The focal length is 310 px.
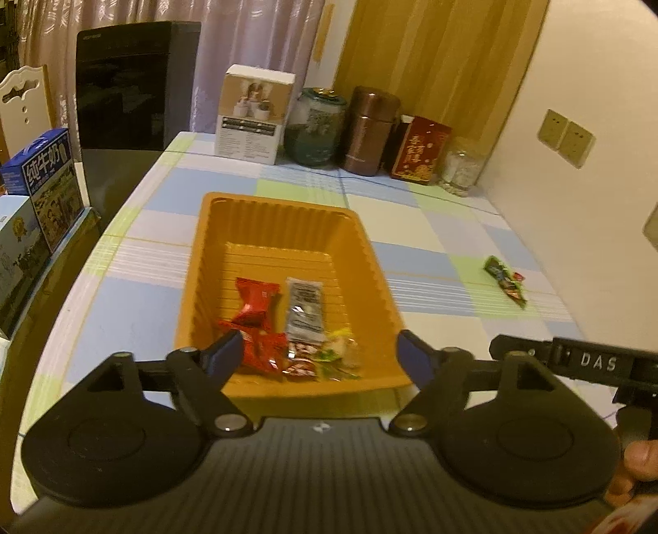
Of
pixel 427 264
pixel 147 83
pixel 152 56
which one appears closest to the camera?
pixel 427 264

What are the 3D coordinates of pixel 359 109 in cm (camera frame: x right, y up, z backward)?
(8.5, 32.4, -59.9)

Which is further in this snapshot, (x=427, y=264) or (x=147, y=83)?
(x=147, y=83)

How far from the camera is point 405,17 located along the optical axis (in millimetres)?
515

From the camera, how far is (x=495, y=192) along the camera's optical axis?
764 millimetres

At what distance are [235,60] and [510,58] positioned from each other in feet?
3.962

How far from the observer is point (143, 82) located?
59.9cm

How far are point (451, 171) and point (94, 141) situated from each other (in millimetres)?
1007

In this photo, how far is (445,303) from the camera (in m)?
0.426

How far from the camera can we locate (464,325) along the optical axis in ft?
1.316

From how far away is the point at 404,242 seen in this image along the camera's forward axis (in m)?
0.521

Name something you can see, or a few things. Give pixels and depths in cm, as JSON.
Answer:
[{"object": "orange tray", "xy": [283, 213], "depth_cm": 40.8}, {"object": "grey packet", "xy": [304, 308], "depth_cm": 33.4}]

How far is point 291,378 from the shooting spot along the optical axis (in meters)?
0.288

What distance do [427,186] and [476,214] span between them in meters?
0.142

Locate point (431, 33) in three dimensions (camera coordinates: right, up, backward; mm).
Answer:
(262, 533, -541)

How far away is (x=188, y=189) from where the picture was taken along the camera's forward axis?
1.581 ft

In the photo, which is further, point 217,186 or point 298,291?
point 217,186

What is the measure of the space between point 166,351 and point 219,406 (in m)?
0.251
